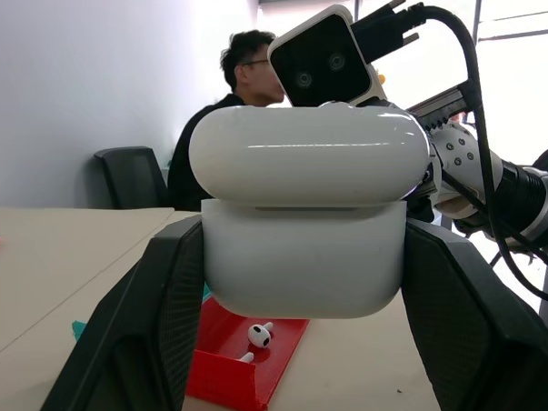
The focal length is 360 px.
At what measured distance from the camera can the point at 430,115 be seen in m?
0.219

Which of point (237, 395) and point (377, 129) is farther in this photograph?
point (237, 395)

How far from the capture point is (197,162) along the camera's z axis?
8.3 centimetres

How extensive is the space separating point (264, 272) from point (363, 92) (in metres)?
0.127

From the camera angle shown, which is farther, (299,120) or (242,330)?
(242,330)

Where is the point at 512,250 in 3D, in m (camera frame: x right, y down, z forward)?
(0.198, 0.037, 0.292)

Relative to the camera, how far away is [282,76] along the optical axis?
187 mm

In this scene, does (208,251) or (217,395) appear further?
(217,395)

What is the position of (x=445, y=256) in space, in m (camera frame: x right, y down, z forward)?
(0.035, 0.010, 0.072)

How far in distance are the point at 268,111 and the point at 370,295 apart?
5.0 centimetres

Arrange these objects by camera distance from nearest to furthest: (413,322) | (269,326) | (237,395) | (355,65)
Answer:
(413,322) → (355,65) → (237,395) → (269,326)

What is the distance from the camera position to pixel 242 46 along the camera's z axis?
3.634 feet

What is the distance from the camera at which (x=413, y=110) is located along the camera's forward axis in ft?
0.749

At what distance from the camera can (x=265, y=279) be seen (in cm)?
8.6

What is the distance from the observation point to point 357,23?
17.1 cm

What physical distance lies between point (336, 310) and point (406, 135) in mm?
44

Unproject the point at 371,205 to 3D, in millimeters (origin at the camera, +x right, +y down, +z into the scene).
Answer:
(23, 0, 83)

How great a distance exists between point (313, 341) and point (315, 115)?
0.966 ft

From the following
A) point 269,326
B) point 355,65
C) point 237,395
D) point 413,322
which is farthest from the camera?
point 269,326

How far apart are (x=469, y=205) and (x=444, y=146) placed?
5.5 centimetres

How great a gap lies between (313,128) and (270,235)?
2.7 cm

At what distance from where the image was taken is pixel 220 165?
0.262 feet

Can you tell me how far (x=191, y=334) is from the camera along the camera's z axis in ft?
0.258
